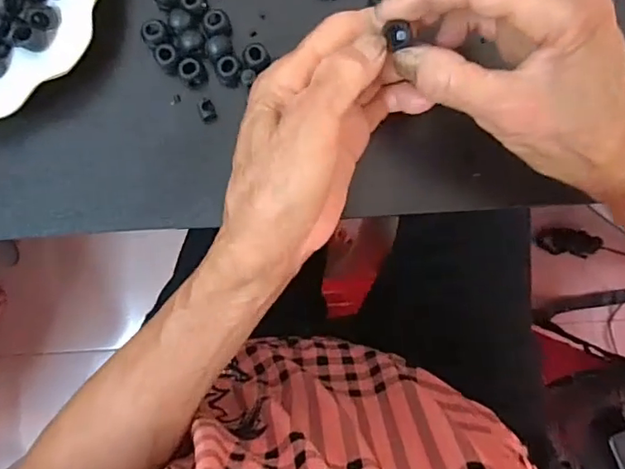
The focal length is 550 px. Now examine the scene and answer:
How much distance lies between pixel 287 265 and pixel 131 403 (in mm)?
114

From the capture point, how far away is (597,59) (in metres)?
0.21

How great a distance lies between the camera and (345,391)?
397 mm

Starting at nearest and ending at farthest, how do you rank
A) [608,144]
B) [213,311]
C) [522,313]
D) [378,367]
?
[608,144]
[213,311]
[378,367]
[522,313]

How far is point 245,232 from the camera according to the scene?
0.24 metres

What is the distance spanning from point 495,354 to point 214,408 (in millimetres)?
265

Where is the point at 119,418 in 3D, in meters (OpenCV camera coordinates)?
(-0.100, 0.093, 0.291)

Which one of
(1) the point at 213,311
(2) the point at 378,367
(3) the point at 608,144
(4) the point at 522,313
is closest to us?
(3) the point at 608,144

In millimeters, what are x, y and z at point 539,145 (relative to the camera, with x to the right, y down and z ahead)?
(93, -37, 225)

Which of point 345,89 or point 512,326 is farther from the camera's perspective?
point 512,326

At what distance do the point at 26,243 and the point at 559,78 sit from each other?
107.7cm

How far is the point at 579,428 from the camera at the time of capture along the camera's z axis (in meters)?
0.71

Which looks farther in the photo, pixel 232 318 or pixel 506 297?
pixel 506 297

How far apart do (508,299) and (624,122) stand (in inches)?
12.60

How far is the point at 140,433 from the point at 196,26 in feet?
0.73

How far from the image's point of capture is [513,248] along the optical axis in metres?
0.52

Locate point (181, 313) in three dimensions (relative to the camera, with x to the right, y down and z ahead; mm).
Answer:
(-64, 37, 268)

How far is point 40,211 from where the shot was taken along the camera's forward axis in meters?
0.35

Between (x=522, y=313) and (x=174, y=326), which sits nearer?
(x=174, y=326)

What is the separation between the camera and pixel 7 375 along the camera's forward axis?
42.25 inches

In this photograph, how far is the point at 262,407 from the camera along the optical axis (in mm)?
346

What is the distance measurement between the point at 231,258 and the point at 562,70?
0.16 metres

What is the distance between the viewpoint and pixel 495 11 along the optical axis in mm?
219
